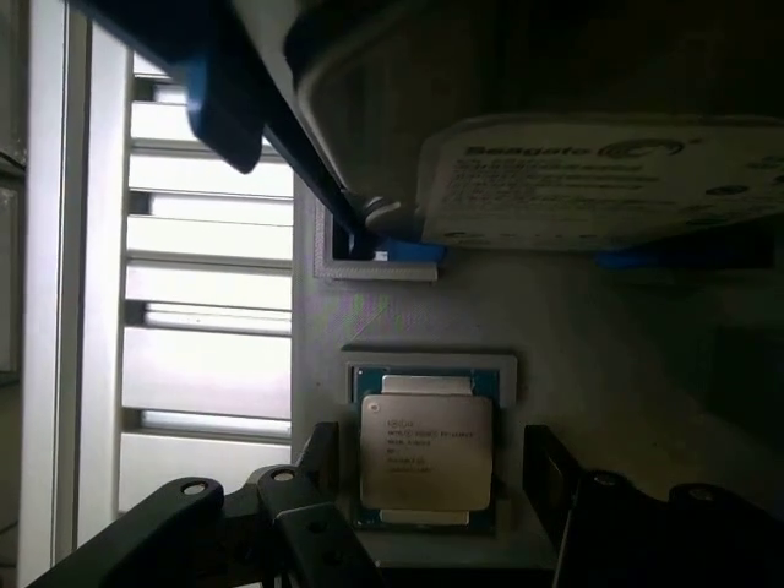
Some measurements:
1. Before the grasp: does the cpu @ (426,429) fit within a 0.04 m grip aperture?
No
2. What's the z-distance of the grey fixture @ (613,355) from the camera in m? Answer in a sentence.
The grey fixture @ (613,355) sits about 0.163 m away.
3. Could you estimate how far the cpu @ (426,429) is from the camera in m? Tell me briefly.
Estimated at 0.152 m.
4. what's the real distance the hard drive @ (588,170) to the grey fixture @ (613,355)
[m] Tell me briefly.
approx 0.122 m
